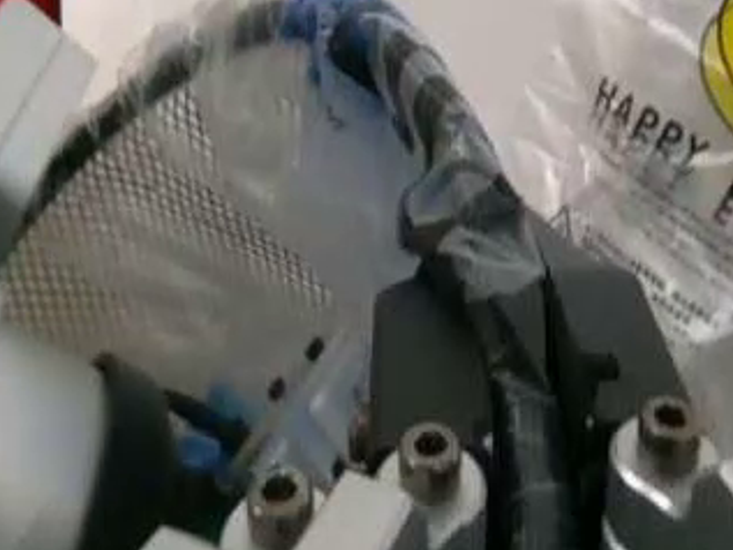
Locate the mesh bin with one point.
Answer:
(135, 223)

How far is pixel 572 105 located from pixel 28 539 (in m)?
0.368

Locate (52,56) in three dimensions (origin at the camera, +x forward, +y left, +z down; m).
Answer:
(0.186, 0.076, -0.040)

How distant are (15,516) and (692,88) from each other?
0.348 metres

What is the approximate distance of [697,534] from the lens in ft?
0.281

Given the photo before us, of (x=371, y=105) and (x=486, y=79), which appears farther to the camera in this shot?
(x=486, y=79)

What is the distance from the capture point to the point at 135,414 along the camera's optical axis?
15.2 centimetres

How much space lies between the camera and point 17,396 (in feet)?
0.444

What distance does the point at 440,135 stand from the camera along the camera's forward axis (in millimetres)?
127

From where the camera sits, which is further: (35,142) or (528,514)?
(35,142)

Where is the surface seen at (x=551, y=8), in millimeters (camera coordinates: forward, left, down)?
(486, -122, -132)

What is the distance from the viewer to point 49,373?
0.468ft

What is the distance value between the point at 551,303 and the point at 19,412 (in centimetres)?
9.3

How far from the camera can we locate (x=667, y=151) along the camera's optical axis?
1.272 feet

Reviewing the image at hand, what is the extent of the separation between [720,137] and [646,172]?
0.041 meters

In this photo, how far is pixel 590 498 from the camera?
101 millimetres

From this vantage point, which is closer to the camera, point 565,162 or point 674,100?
point 674,100

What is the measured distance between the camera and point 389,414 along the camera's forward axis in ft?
0.336
